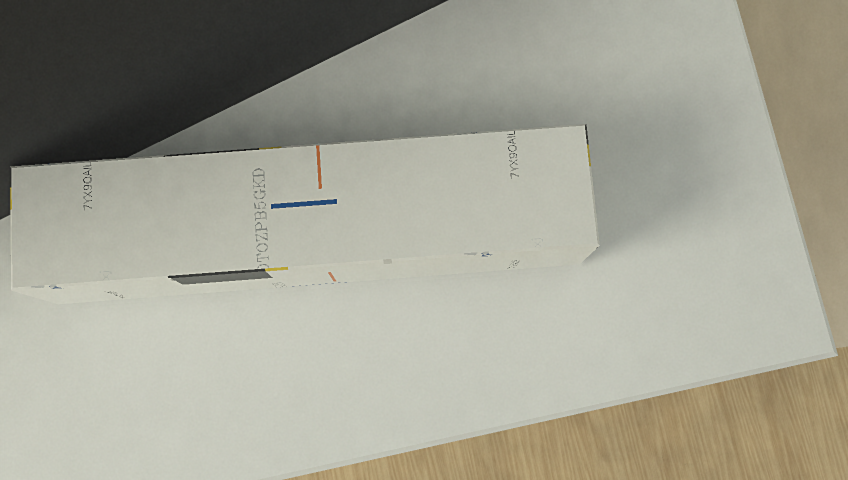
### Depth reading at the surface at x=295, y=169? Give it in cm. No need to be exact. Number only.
33

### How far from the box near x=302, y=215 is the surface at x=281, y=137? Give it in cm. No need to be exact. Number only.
6

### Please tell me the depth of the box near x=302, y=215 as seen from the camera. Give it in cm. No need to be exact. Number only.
33

